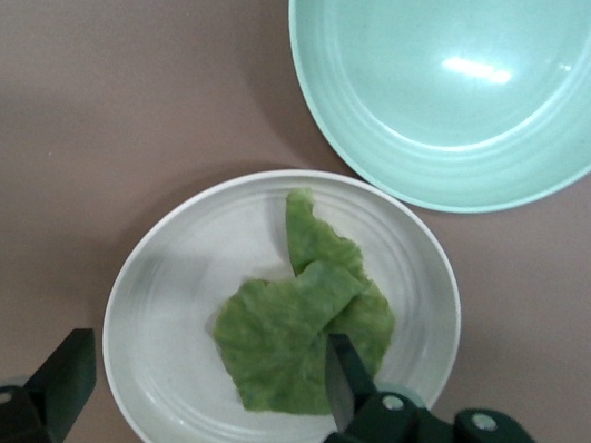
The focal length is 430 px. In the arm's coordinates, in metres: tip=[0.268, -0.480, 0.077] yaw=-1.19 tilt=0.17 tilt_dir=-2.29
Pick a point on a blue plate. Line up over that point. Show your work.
Blue plate: pixel (441, 45)
Spot straight below the gripper: (208, 273)
Gap right in the image ≈ 0.122 m
Gap up in the image ≈ 0.119 m
Image right, in the arm's axes = (cos(yaw), sin(yaw)) = (cos(-1.19), sin(-1.19)) = (0.372, -0.928)
Image up, in the arm's axes = (-sin(yaw), cos(yaw)) = (0.928, 0.372)
Move = gap right × image right + gap up × image up = 0.122 × (0.372, -0.928) + 0.119 × (0.928, 0.372) = (0.156, -0.069) m
Goal = tip + move = (0.268, -0.480) + (0.156, -0.069) = (0.424, -0.549) m
Length of the move = √(0.156² + (-0.069)²) = 0.171 m
Lined up before the move (within 0.02 m)? 0.171 ≥ 0.02, so no
